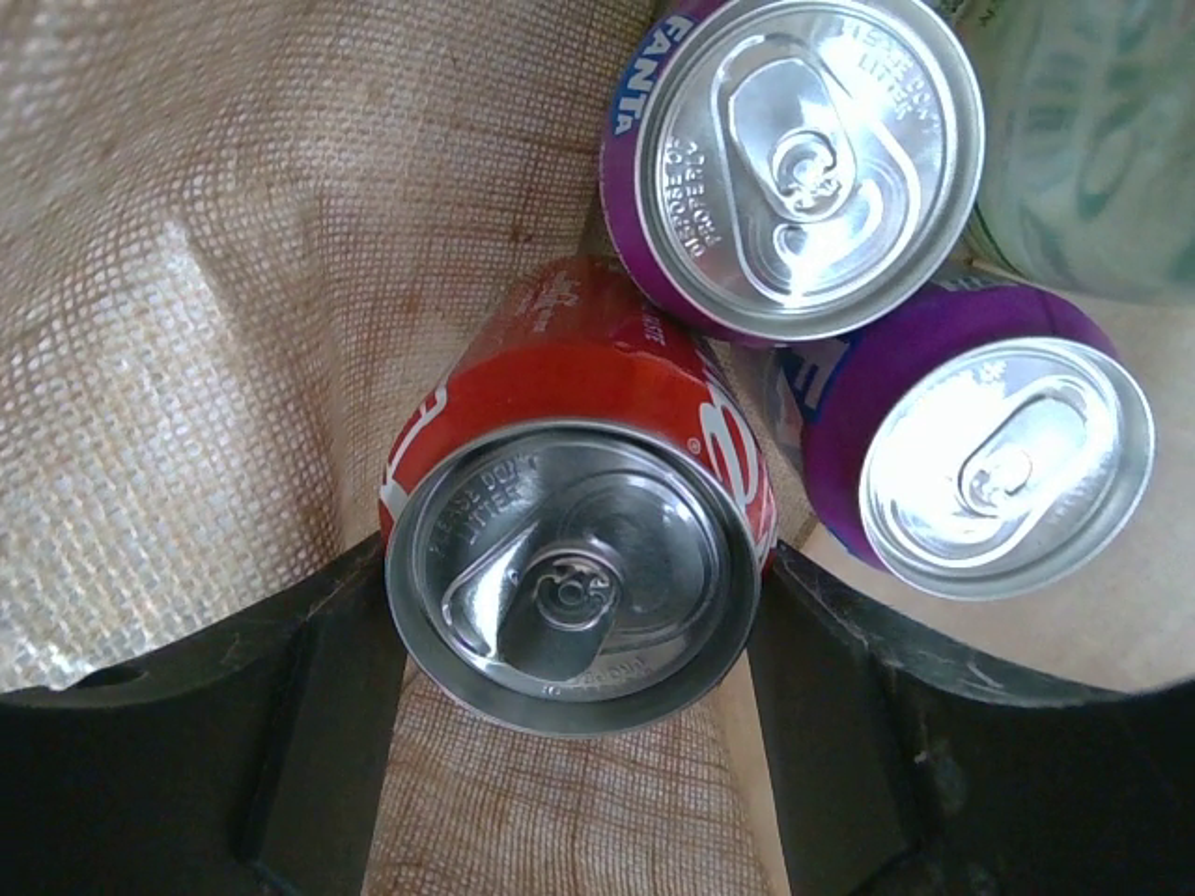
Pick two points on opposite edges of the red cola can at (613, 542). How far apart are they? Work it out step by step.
Actual size ~ 6.2 cm
Endpoints: (430, 396), (742, 646)
Apparent size = sqrt((742 - 430)**2 + (646 - 396)**2) = 400 px
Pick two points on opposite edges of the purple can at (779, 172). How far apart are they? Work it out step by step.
Actual size ~ 6.0 cm
Endpoints: (602, 172), (979, 172)
Apparent size = 979 - 602 = 377 px
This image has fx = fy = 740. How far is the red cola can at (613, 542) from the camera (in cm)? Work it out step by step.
Distance from the camera = focal length * actual size / apparent size = 740 * 6.2 / 400 = 11.5 cm
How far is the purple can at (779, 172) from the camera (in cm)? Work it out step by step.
Distance from the camera = focal length * actual size / apparent size = 740 * 6.0 / 377 = 11.8 cm
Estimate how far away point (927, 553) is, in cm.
14.3
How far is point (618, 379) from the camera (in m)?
0.107
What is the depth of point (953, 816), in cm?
6.2
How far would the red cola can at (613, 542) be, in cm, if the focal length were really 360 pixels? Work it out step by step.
Distance from the camera = focal length * actual size / apparent size = 360 * 6.2 / 400 = 5.6 cm
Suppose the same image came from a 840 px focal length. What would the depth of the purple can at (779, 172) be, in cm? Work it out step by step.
Distance from the camera = focal length * actual size / apparent size = 840 * 6.0 / 377 = 13.4 cm
